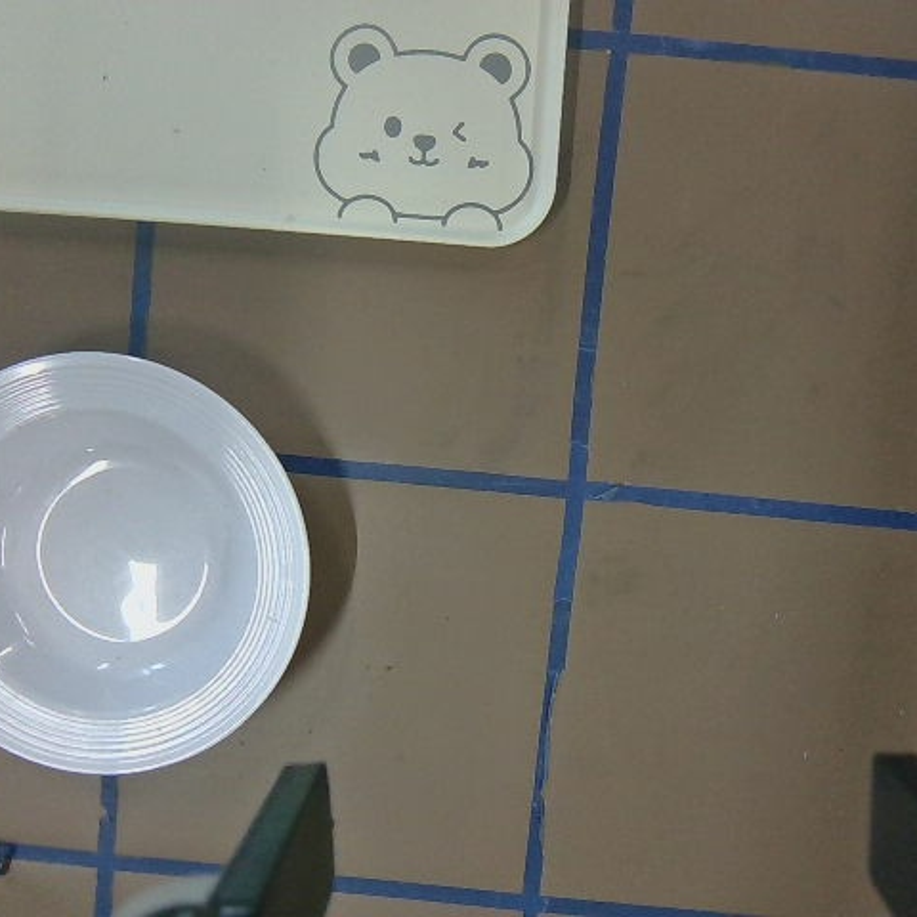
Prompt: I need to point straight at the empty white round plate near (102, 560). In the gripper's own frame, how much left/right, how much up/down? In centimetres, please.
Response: You'd move 24.9cm to the left and 3.5cm down.

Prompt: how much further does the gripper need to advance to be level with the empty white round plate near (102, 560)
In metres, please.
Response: Approximately 0.327m.

